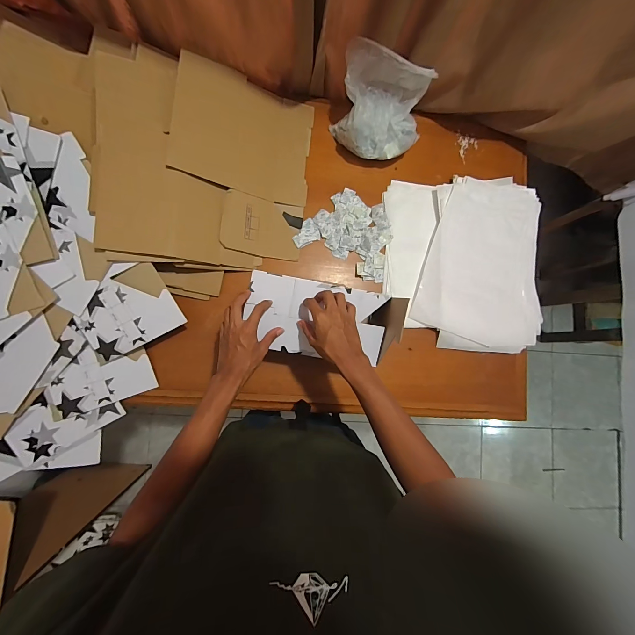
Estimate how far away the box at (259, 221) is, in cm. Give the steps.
Edges: (220, 231), (298, 251)
Real span: about 19.0 cm
Span in the image = sqrt((298 - 220)^2 + (251 - 231)^2) = 81 px
Focal length: about 300 px
Distance from the camera = focal length * real span / span in the image = 300 * 19.0 / 81 = 70.4 cm
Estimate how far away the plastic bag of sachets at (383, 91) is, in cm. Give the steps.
Edges: (395, 52), (361, 159)
Real span: about 25.3 cm
Span in the image = sqrt((395 - 361)^2 + (159 - 52)^2) = 112 px
Distance from the camera = focal length * real span / span in the image = 300 * 25.3 / 112 = 67.8 cm
